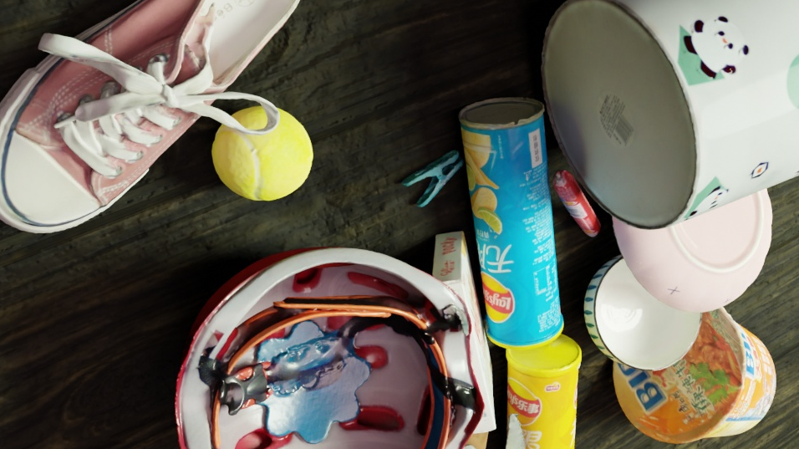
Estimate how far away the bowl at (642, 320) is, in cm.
75.9
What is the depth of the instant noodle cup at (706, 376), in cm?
80.8
